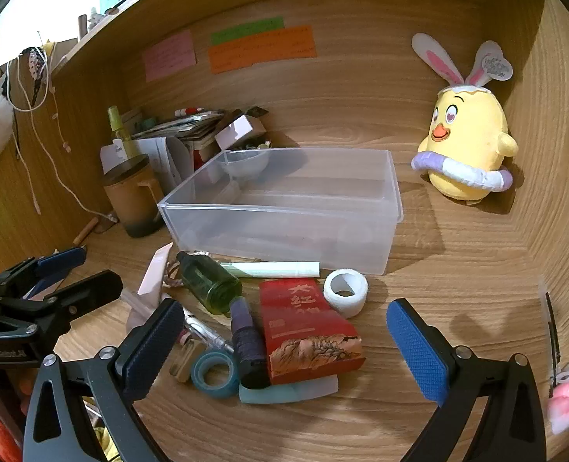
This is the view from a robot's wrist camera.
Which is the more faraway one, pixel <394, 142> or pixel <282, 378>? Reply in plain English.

Of pixel <394, 142> and pixel <282, 378>, the more distant from the viewpoint is pixel <394, 142>.

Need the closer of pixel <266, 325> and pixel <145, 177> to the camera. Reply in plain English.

In the depth comparison of pixel <266, 325> and pixel <145, 177>, the closer one is pixel <266, 325>.

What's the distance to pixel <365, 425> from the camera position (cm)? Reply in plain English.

By my estimate, pixel <365, 425> is 11.9 centimeters from the camera.

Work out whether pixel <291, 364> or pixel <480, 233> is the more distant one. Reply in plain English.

Ranking pixel <291, 364> and pixel <480, 233> by depth, the farther comes out as pixel <480, 233>.

